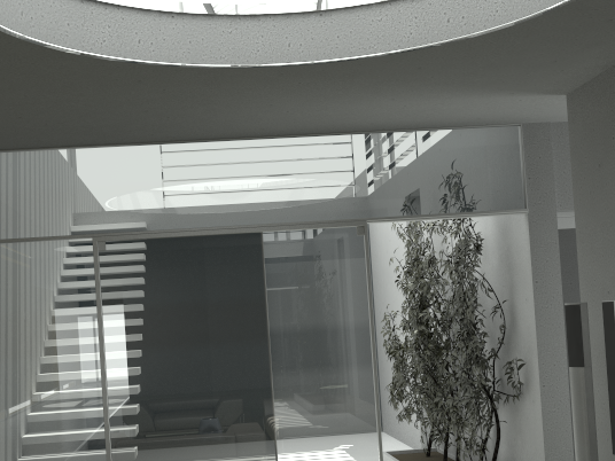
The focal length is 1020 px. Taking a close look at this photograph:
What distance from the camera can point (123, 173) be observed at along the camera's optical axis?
262 inches

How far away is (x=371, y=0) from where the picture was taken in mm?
4879

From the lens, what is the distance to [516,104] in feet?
20.8

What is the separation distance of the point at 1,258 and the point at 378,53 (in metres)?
3.00

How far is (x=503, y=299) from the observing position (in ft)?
24.7

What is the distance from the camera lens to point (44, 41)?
4273mm

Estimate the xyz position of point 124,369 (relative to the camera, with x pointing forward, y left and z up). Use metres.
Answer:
(6.48, 1.18, -0.90)

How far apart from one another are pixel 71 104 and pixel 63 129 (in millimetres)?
637

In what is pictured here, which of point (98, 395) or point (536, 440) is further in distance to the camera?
point (536, 440)

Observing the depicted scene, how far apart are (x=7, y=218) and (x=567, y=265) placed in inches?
149

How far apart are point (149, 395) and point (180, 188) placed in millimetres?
1360

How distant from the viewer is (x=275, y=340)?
6.61 metres

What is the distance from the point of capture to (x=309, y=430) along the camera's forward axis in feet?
21.6

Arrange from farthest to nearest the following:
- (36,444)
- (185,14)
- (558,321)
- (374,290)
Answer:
(374,290) → (558,321) → (36,444) → (185,14)

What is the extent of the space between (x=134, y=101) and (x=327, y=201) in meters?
1.74

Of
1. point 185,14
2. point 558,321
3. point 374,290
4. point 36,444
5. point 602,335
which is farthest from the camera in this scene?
point 374,290

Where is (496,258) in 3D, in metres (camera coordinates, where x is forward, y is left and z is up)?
(7.66, -1.41, -0.21)

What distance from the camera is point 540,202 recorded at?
6.93m

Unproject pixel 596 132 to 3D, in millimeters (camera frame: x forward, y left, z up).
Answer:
(5720, -1590, 536)

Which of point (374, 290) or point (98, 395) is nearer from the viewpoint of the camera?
point (98, 395)

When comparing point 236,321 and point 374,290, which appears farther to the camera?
point 374,290

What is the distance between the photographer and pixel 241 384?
6555mm

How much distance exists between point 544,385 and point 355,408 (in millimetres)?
1296
